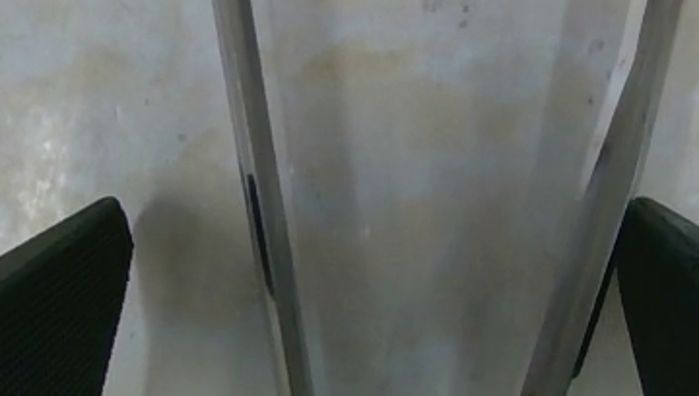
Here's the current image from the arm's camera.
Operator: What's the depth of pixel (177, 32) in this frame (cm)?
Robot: I'd say 16 centimeters.
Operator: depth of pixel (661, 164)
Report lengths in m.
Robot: 0.15 meters, roughly.
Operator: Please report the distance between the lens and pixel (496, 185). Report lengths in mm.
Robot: I'd say 155 millimeters.
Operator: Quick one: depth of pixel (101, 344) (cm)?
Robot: About 14 centimeters from the camera.
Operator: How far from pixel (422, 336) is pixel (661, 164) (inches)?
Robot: My estimate is 2 inches.
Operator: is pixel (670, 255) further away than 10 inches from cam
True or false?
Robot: False.
